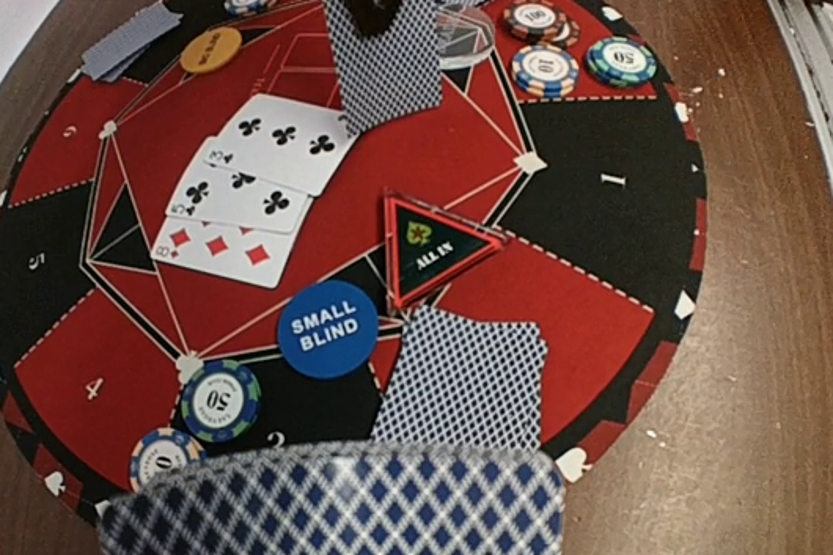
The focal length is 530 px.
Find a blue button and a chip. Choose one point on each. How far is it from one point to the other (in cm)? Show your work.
Blue button: pixel (327, 332), depth ≈ 24.6 cm
Chip: pixel (222, 395), depth ≈ 24.4 cm
Gap in the image plane ≈ 5.8 cm
Depth gap = 24.6 − 24.4 = 0.2 cm
Distance = √(gap in the image plane² + depth gap²) = √(5.8² + 0.2²) = 5.8 cm
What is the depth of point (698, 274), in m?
0.22
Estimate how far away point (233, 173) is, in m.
0.29
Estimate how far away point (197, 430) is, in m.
0.24
